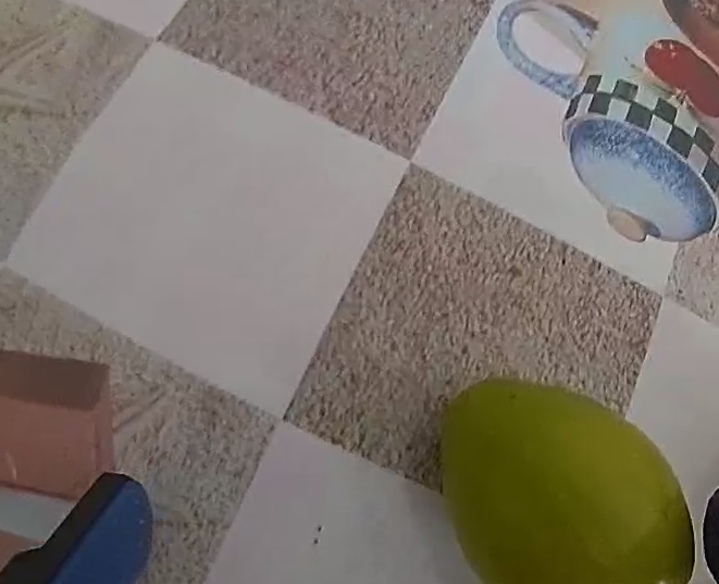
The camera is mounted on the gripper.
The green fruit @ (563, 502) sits 9.9 centimeters from the camera.
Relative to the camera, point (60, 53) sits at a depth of 13.9 centimeters.
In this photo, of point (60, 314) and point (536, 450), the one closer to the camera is point (536, 450).
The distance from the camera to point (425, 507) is 12.5 centimeters.
